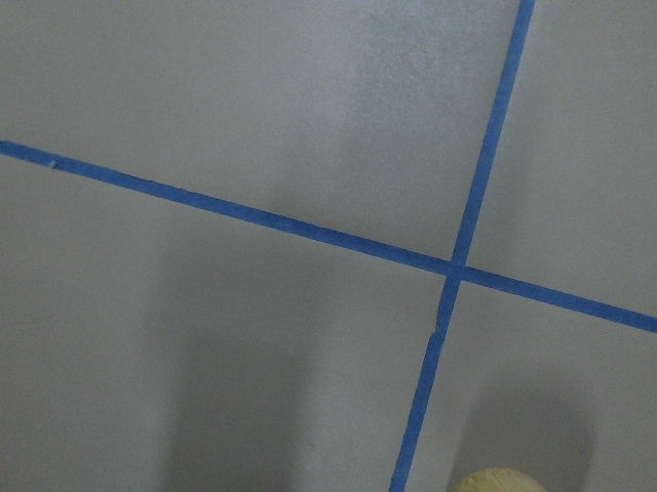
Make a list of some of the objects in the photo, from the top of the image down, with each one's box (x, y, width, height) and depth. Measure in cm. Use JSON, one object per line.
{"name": "blue tape", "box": [452, 0, 83, 264], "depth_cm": 32.0}
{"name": "blue tape", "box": [0, 141, 452, 134], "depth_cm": 32.0}
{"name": "blue tape", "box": [463, 268, 194, 65], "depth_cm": 31.7}
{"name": "blue tape", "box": [436, 276, 25, 58], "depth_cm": 31.8}
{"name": "blue tape", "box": [389, 332, 56, 160], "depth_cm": 31.6}

